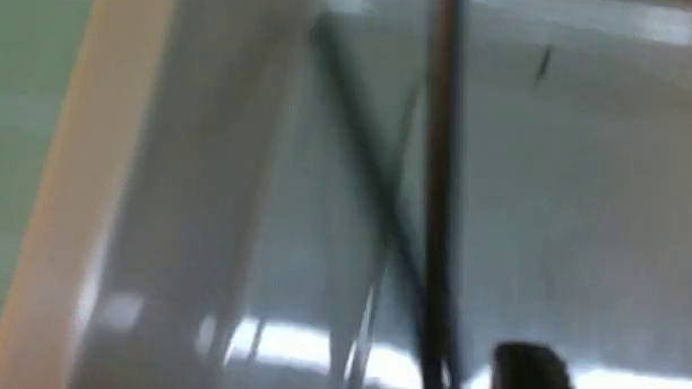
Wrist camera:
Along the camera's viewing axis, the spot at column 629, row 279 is 10 inches out.
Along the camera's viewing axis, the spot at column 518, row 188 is 10 inches out.
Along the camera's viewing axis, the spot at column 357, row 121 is 10 inches out.
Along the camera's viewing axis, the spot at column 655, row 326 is 10 inches out.
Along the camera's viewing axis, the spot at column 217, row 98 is 8 inches out.
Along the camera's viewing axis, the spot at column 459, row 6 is 10 inches out.
